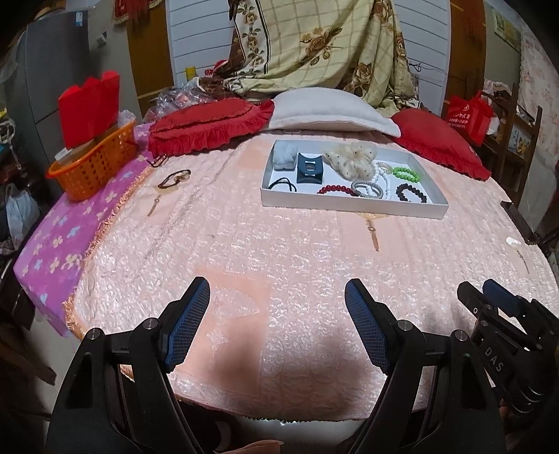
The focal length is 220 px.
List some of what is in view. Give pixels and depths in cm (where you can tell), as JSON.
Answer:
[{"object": "white tray", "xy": [353, 207], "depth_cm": 31.9}, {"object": "orange basket", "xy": [92, 164]}, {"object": "cream scrunchie", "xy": [353, 159], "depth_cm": 39.0}, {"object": "white pillow", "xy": [332, 112], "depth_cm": 51.1}, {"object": "black hair tie", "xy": [283, 184]}, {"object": "red bead bracelet", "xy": [334, 188]}]

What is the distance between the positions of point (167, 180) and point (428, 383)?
0.557 meters

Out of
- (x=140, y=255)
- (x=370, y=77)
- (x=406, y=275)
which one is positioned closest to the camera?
(x=406, y=275)

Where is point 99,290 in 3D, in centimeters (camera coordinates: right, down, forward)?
(-25.9, 9.1, 22.6)

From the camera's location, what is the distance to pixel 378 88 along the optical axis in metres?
0.851

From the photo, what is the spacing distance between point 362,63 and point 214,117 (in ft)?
2.742

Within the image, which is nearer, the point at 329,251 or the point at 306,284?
the point at 306,284

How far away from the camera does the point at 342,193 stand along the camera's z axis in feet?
1.179

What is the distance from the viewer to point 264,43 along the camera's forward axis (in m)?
0.816

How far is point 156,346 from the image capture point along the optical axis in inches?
2.40

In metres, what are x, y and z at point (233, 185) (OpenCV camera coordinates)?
(-0.079, -0.078, 0.385)

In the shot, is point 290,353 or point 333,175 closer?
point 290,353

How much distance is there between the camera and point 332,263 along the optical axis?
0.260 meters

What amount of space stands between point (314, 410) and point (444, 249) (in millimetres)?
293

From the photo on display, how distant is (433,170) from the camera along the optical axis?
423 millimetres

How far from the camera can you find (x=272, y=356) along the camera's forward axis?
0.183m

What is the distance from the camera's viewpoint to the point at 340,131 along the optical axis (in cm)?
58.7

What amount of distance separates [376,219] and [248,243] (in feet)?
0.659
